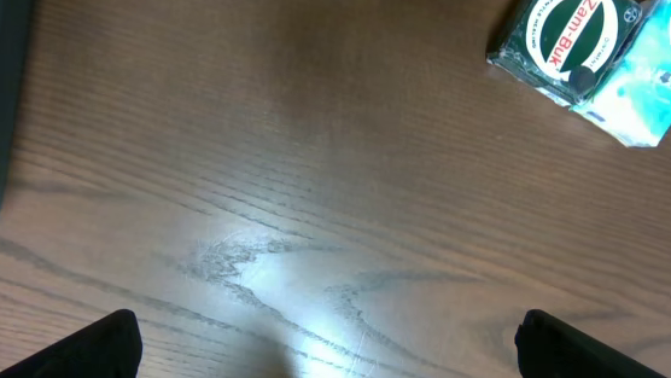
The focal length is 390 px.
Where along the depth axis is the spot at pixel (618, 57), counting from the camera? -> 233 mm.
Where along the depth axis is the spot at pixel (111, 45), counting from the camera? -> 228 mm.
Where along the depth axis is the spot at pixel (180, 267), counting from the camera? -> 252 mm.
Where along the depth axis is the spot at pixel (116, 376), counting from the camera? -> 84 mm.
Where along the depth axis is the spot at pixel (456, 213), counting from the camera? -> 269 mm.
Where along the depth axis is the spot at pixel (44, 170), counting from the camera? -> 233 mm.
